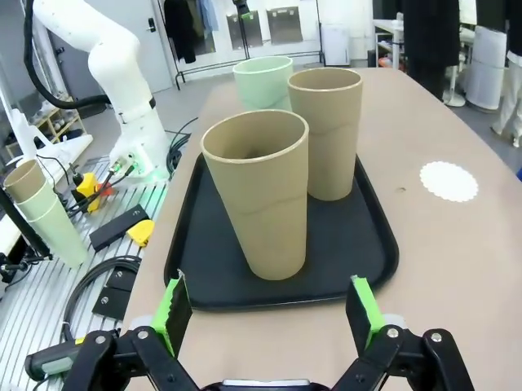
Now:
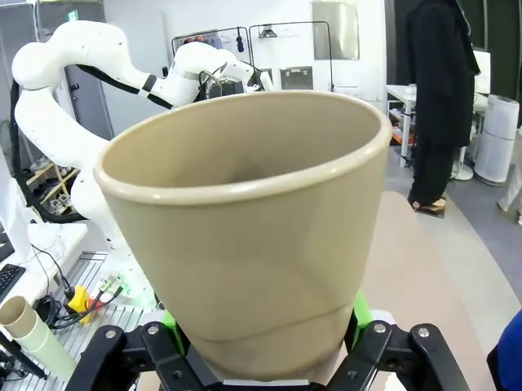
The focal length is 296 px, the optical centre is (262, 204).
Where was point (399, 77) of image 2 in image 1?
[385, 11]
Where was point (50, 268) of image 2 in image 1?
[57, 172]
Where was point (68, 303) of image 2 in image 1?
[77, 187]
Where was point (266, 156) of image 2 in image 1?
out of view
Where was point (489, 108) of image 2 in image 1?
[477, 38]
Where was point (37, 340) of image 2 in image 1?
[44, 205]
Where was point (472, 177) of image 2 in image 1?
[464, 105]
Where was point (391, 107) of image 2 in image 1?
[379, 40]
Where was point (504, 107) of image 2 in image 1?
[492, 36]
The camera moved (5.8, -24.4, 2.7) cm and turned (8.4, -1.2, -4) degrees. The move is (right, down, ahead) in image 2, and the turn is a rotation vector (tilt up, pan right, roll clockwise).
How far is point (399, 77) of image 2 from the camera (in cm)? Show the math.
In image 1: (385, 11)
Lens distortion: too large to triangulate
Estimated depth ≈ 342.6 cm
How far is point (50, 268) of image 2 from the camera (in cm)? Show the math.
In image 1: (57, 172)
Lens distortion: too large to triangulate
Estimated depth ≈ 79.4 cm
